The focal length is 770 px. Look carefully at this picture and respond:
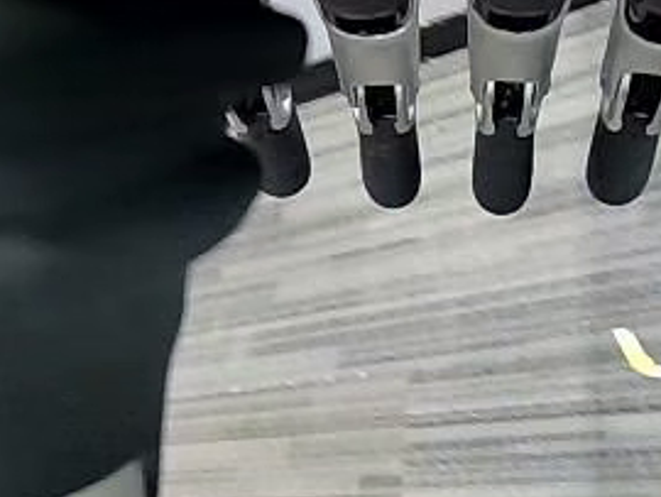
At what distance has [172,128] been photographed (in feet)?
0.188

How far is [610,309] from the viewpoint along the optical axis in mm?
669

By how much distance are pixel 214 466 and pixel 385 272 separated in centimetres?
29.8

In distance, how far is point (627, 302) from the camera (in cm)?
66.1

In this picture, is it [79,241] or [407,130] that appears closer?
[79,241]

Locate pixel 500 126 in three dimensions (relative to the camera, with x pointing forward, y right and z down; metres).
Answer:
(0.184, 0.041, -0.029)

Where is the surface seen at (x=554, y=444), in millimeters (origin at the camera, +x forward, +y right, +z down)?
(655, 200, 174)

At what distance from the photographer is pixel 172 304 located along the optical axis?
0.065m

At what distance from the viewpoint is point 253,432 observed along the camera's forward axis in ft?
2.858

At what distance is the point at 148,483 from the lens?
0.218 ft

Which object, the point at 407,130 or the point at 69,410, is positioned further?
the point at 407,130

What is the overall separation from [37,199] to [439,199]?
79.4cm

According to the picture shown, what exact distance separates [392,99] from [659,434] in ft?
1.771

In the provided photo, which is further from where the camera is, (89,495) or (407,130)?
(407,130)

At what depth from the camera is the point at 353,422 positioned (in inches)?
31.27

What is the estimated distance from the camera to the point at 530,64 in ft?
0.522

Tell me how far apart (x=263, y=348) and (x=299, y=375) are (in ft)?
0.227

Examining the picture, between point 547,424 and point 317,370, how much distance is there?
27.9 cm

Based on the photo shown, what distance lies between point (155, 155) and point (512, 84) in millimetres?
125

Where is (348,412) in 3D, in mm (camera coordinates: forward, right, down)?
(804, 19, 173)

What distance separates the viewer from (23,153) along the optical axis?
0.163 feet
